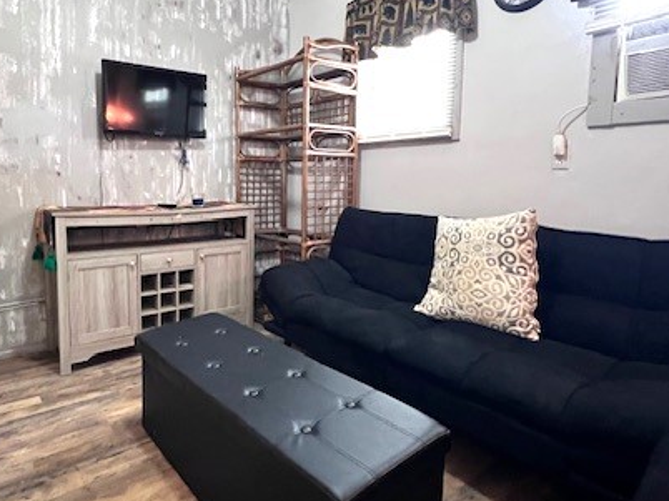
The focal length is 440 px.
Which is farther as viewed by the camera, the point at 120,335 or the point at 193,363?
the point at 120,335

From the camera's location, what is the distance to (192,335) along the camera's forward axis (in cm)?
171

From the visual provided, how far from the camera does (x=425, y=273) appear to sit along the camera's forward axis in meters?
2.34

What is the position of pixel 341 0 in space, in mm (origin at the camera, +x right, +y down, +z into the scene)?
(35, -1746, 2952)

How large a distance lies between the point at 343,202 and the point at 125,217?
1482 mm

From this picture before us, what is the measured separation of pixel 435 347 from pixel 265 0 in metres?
2.82

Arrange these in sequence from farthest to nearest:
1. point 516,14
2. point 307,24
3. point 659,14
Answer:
point 307,24
point 516,14
point 659,14

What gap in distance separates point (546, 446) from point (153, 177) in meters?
2.48

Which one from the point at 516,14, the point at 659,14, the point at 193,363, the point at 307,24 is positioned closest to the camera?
the point at 193,363

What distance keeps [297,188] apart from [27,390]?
86.4 inches

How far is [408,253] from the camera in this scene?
8.02 feet

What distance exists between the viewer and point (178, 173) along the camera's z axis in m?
2.87

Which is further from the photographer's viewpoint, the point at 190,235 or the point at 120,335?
the point at 190,235

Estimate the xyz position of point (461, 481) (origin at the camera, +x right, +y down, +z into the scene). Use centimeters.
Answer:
(43, 81, 170)

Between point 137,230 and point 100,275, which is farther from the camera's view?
point 137,230

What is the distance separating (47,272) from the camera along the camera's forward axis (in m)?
2.37

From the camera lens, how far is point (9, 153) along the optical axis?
84.8 inches

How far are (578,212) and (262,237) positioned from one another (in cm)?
202

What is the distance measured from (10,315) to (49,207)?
2.17ft

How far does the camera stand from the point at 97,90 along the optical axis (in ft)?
7.92

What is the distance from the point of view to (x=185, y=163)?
2888 mm

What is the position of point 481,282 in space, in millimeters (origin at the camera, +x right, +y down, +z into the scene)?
(598, 122, 1978)

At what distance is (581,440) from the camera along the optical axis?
138 cm
